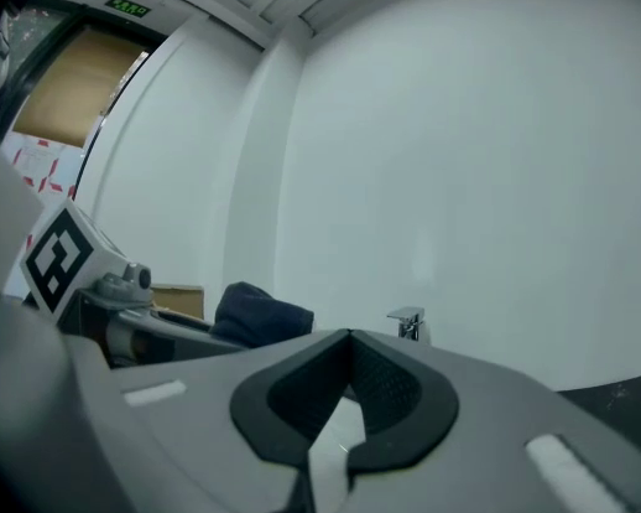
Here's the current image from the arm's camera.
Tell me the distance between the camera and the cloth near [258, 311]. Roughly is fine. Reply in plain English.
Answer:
From the viewpoint of this photo, the cloth near [258, 311] is 134 millimeters away.
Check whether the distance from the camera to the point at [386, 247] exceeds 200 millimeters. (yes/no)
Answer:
Yes
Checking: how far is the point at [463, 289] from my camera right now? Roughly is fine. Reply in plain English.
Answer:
Looking through the camera, the point at [463, 289] is about 302 millimeters away.
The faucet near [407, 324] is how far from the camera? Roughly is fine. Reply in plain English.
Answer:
The estimated depth of the faucet near [407, 324] from the camera is 296 millimeters.
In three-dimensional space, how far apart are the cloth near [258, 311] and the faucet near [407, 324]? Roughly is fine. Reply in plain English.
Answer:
distance from the cloth near [258, 311] to the faucet near [407, 324] is roughly 265 millimeters
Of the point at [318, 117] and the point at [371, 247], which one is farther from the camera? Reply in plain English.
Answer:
Ranking the point at [371, 247] and the point at [318, 117] by depth, the farther comes out as the point at [318, 117].
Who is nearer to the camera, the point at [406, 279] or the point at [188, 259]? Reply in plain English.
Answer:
Between the point at [406, 279] and the point at [188, 259], the one closer to the camera is the point at [406, 279].
